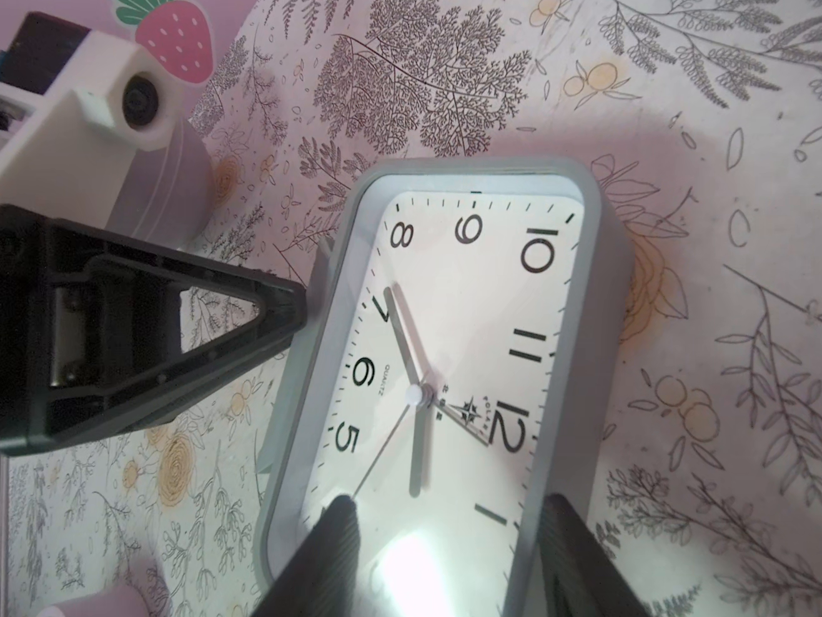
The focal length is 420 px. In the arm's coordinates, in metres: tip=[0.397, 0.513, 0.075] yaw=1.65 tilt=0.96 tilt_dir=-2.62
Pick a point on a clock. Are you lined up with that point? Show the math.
Clock: pixel (445, 394)
Going straight down, the gripper lands at: (505, 511)
Offset right in the picture ≈ -0.019 m
Offset up in the picture ≈ 0.031 m
Picture right, in the arm's axes = (cos(yaw), sin(yaw)) = (cos(1.65), sin(1.65)) = (-0.079, 0.997)
Picture up, in the arm's axes = (-sin(yaw), cos(yaw)) = (-0.997, -0.079)
Move = offset right × picture right + offset up × picture up = -0.019 × (-0.079, 0.997) + 0.031 × (-0.997, -0.079) = (-0.029, -0.021) m
Goal = tip + move = (0.397, 0.513) + (-0.029, -0.021) = (0.368, 0.492) m
Length of the move = √((-0.029)² + (-0.021)²) = 0.036 m
Lined up (within 0.02 m)? 0.036 ≥ 0.02, so no
